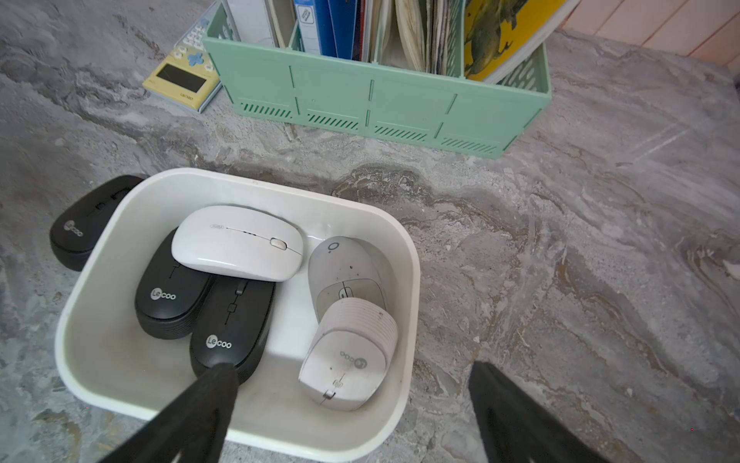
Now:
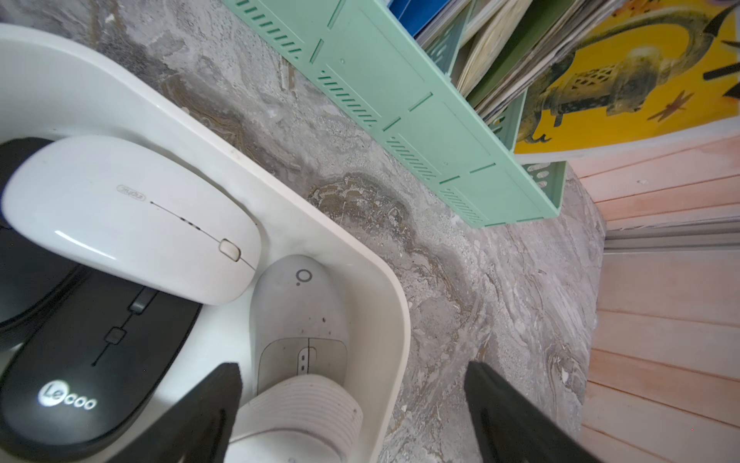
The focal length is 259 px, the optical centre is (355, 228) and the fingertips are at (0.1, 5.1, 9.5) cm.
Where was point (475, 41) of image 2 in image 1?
[397, 24]
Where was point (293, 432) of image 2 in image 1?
[335, 332]
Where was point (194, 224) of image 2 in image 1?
[252, 233]
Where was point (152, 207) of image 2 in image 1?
[227, 230]
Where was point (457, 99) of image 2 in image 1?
[390, 71]
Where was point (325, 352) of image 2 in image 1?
[358, 288]
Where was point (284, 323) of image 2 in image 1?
[324, 278]
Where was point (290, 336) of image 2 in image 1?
[330, 284]
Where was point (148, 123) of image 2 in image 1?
[218, 192]
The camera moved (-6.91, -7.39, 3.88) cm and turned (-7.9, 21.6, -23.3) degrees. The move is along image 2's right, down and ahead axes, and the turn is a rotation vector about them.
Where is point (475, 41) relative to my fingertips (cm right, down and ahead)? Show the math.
Match in image 1: (397, 24)
Lens distortion: small, but non-square pixels can throw off triangulation
Depth ≈ 20.7 cm
Right of the camera ≈ 9.7 cm
Down from the camera ≈ -13.9 cm
Offset = (right, down, depth) - fingertips = (9.7, -13.9, 20.7) - (0.1, 5.1, 9.5) = (9.6, -19.0, 11.2) cm
Between the fingers? no
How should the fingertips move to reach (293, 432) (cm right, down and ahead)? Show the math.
Match in image 1: (335, 332)
Lens distortion: small
With the camera's turn undone = (335, 332) rotated by (7.9, -21.6, 23.3) degrees = (196, 266)
Shift in y = 266 - 432 = -166 px
Pixels from centre = 266 - 228 = 38 px
Depth = (focal length * move down - pixels from centre * move ahead) / shift = (259 * (-7.39) - 38 * 3.88) / (-166) = (-1914.01 - 147.44) / (-166) = -2061.45 / (-166) = 12.4 cm
Right of the camera ≈ -2.9 cm
Down from the camera ≈ 9.1 cm
Offset = (right, down, depth) - fingertips = (-2.9, 9.1, 12.4) - (0.1, 5.1, 9.5) = (-3.0, 4.0, 2.9) cm
Between the fingers? no
